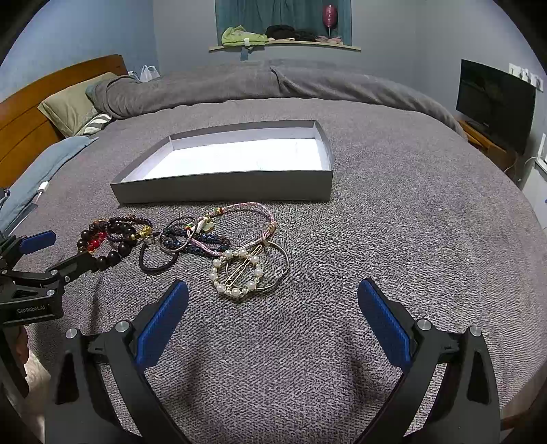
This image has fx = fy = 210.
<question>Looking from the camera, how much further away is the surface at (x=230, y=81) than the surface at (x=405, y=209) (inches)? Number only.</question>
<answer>19</answer>
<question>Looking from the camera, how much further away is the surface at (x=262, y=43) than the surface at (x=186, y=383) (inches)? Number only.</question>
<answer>57</answer>
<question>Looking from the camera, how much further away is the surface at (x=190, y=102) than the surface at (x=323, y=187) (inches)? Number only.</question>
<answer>20</answer>
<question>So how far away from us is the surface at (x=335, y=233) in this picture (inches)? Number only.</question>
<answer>7</answer>
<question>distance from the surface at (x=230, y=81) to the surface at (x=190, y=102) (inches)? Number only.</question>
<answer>7</answer>
